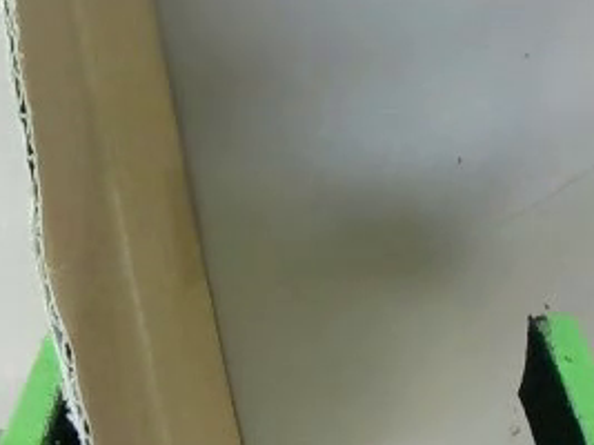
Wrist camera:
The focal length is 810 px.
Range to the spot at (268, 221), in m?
0.338 meters from the camera.
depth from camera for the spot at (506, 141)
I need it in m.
I'd estimate 0.325 meters.
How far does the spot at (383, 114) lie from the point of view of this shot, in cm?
Close to 32.9 centimeters.
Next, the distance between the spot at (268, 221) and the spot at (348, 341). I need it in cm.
6.1 centimeters
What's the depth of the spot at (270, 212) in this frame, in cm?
Somewhere near 33.8 centimeters.
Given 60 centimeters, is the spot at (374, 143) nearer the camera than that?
Yes
